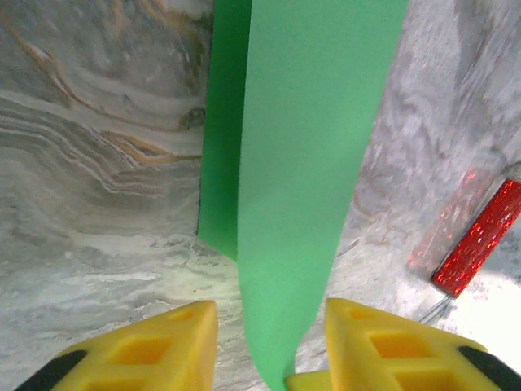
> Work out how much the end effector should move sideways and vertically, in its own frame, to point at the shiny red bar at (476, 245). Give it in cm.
Right by 28.6 centimetres, down by 17.6 centimetres.
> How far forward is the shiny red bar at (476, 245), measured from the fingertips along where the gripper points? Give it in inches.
11.7 inches.
